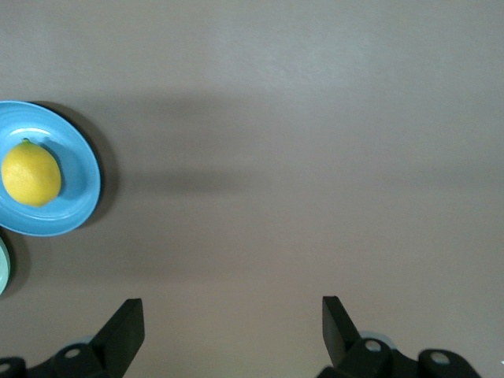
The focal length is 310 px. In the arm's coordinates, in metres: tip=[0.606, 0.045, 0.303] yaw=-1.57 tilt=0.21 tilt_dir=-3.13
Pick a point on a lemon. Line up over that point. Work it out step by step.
Lemon: pixel (30, 169)
Going straight down, the gripper lands at: (243, 164)
Gap right in the picture ≈ -0.277 m
Gap up in the picture ≈ 0.011 m
Picture right, in the arm's axes = (cos(yaw), sin(yaw)) = (cos(-1.57), sin(-1.57)) = (0.001, -1.000)
Picture up, in the arm's axes = (-sin(yaw), cos(yaw)) = (1.000, 0.001)
Move = gap right × picture right + gap up × picture up = -0.277 × (0.001, -1.000) + 0.011 × (1.000, 0.001) = (0.011, 0.277) m
Target = tip + move = (0.606, 0.045) + (0.011, 0.277) = (0.617, 0.322) m
Distance to move = √(0.011² + 0.277²) = 0.277 m
Lined up before the move (within 0.02 m)? 0.277 ≥ 0.02, so no
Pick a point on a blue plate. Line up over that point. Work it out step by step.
Blue plate: pixel (24, 120)
Going straight down, the gripper lands at: (243, 164)
Gap right in the picture ≈ -0.302 m
Gap up in the picture ≈ 0.070 m
Picture right, in the arm's axes = (cos(yaw), sin(yaw)) = (cos(-1.57), sin(-1.57)) = (0.001, -1.000)
Picture up, in the arm's axes = (-sin(yaw), cos(yaw)) = (1.000, 0.001)
Move = gap right × picture right + gap up × picture up = -0.302 × (0.001, -1.000) + 0.070 × (1.000, 0.001) = (0.070, 0.302) m
Target = tip + move = (0.606, 0.045) + (0.070, 0.302) = (0.676, 0.347) m
Distance to move = √(0.070² + 0.302²) = 0.310 m
Lined up before the move (within 0.02 m)? 0.310 ≥ 0.02, so no
